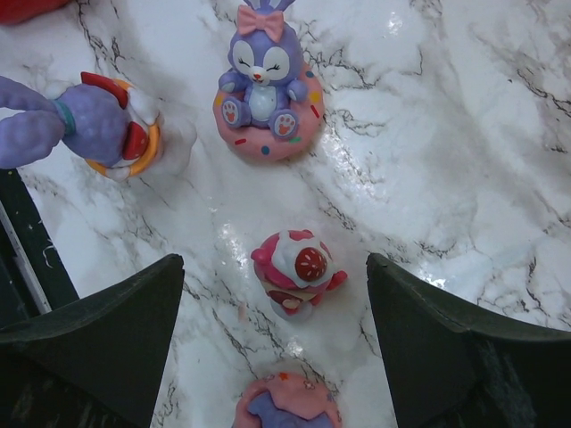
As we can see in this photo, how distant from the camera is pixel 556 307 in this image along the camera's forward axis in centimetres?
18.1

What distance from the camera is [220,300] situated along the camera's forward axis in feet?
0.686

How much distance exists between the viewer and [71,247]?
22.6 cm

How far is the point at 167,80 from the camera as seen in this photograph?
0.725 ft

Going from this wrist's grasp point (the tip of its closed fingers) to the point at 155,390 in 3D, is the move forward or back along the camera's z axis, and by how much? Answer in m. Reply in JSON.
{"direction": "back", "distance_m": 0.031}

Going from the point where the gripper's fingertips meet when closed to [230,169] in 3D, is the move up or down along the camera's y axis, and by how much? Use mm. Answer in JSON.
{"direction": "up", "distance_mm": 47}

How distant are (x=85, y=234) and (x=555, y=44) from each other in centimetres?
29.8

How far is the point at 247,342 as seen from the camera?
205 mm

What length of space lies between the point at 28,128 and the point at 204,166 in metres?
0.101

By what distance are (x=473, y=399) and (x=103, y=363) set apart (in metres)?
0.083

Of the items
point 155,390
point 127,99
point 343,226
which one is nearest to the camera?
point 155,390

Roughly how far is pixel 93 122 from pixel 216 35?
0.356 ft

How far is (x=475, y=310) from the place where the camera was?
0.084 meters

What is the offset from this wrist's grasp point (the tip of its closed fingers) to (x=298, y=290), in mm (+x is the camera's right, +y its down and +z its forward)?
(11, 13, 3)

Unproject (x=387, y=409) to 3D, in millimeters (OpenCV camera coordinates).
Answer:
(55, 107, 191)

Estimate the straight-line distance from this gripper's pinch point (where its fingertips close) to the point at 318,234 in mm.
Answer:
58

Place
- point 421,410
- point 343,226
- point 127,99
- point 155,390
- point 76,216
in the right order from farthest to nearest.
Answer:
1. point 76,216
2. point 343,226
3. point 127,99
4. point 155,390
5. point 421,410

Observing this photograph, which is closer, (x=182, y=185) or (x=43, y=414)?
(x=43, y=414)

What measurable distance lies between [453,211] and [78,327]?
181 mm

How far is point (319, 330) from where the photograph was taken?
199 millimetres

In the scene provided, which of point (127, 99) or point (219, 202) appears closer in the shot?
point (127, 99)

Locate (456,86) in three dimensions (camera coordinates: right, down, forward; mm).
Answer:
(94, -73, 194)

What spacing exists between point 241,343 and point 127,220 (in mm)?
105

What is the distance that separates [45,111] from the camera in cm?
13.3

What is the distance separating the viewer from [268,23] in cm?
15.5

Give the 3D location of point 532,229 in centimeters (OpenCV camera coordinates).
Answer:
(13.0, 0.7, 18.4)
